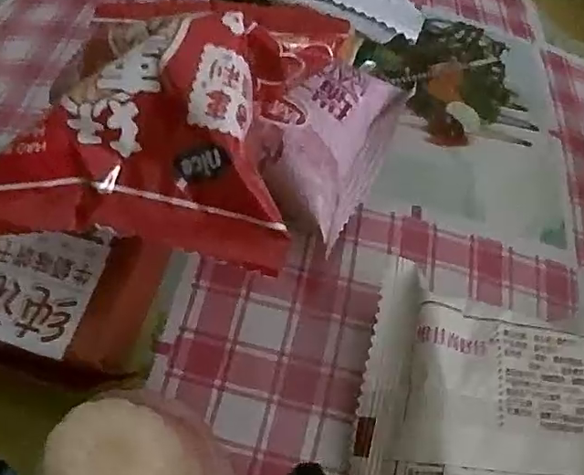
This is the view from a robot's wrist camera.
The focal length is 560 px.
In this picture, how far from the camera is the spot at pixel (487, 205)? I need it in cm. Leave out the unit.
=> 18.2
Give a pixel on a pink packet, and its distance along the optical axis in cm.
=> (338, 137), 15.2 cm
Distance of the white packet at pixel (493, 393) from the lens? I need it in cm. Leave out the unit.
=> 12.7
Next, the distance between the spot at pixel (302, 428) and the white label at pixel (46, 320). I need it in cm. Leave out the unit.
=> 6.8
Where in the image can you see a red snack bag?
=> (137, 137)
